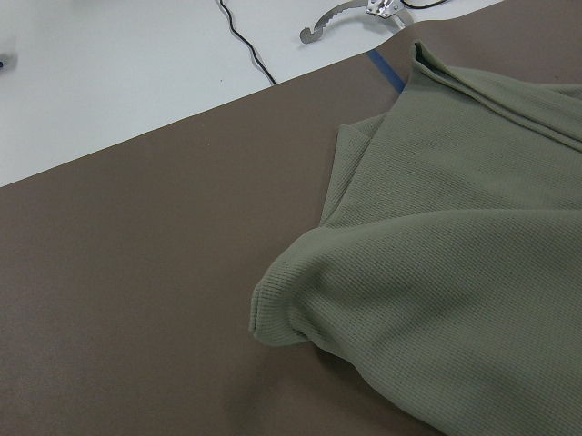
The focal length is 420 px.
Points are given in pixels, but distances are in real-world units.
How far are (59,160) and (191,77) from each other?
0.677ft

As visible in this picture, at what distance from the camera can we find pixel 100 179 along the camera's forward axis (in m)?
0.377

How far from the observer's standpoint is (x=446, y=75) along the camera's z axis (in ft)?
1.235

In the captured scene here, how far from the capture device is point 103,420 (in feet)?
0.879

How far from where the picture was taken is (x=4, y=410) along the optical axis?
0.280 metres

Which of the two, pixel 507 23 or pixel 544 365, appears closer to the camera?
pixel 544 365

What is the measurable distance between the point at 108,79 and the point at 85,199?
1.061 feet

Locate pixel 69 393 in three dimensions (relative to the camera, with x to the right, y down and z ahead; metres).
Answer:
(-0.147, 0.115, 0.280)

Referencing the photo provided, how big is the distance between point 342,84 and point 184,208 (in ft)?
0.614

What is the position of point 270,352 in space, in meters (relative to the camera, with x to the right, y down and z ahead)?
(-0.014, 0.086, 0.276)

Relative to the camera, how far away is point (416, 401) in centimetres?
24.9

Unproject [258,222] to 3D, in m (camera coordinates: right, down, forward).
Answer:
(-0.026, 0.002, 0.330)

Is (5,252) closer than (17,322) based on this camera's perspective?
No

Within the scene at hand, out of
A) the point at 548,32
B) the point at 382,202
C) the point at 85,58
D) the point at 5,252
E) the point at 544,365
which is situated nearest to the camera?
the point at 544,365

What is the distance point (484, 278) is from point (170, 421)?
22.1 cm

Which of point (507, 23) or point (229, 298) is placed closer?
point (229, 298)

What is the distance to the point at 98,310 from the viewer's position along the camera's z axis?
30.9 centimetres

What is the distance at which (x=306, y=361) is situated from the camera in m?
0.270

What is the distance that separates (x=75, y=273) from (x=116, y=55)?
0.442 meters

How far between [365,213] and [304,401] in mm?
141

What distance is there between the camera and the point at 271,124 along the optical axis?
0.383 m

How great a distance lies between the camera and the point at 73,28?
2.306ft

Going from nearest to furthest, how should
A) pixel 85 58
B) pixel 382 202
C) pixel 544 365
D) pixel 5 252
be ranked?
pixel 544 365 < pixel 382 202 < pixel 5 252 < pixel 85 58
